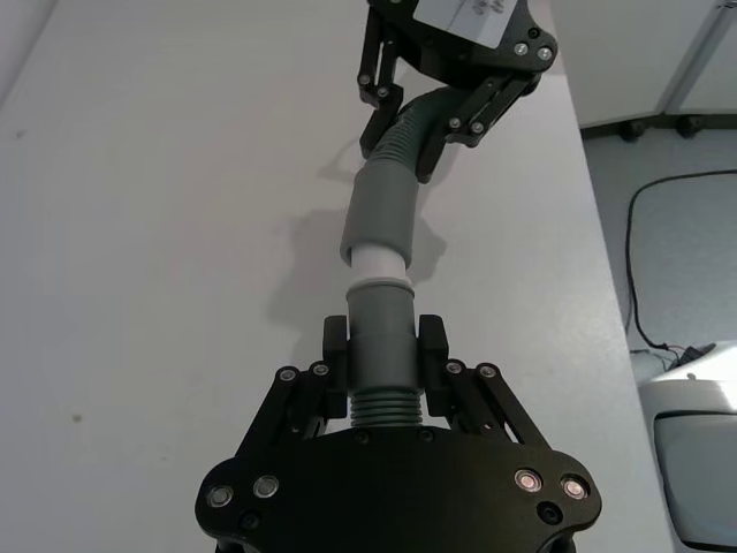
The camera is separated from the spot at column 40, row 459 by 251 mm.
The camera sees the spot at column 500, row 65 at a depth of 196 mm.
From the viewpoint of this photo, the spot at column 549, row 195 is 310 mm away.
